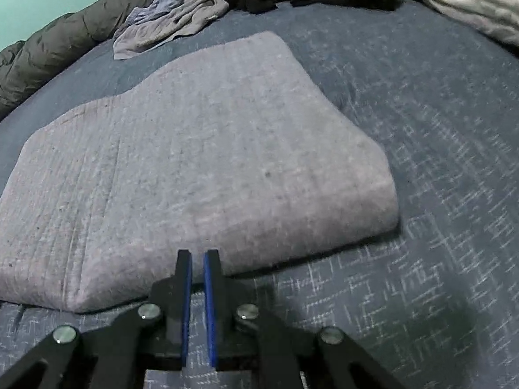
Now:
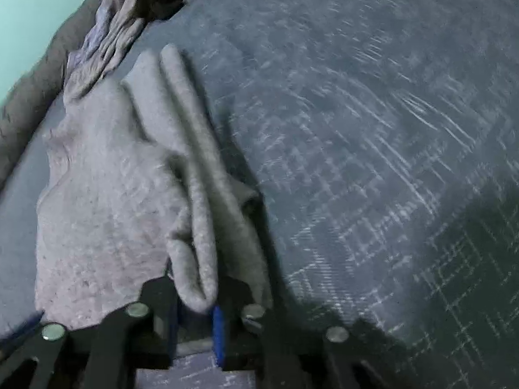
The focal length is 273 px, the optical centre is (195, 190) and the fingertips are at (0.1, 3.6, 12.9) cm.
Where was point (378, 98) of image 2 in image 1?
[461, 134]
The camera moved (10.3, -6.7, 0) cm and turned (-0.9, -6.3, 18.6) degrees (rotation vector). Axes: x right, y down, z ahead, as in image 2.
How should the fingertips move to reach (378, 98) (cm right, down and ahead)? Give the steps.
Same point in image 1: (461, 134)
Lens distortion: too large to triangulate
Depth ≈ 11.6 cm
Right of the camera ≈ 9.8 cm
Down from the camera ≈ -4.9 cm
Offset = (right, down, depth) - fingertips = (9.8, -4.9, 11.6) - (0.1, 3.6, 12.9) = (9.7, -8.5, -1.3) cm
Would the fingertips close on that exact spot? no
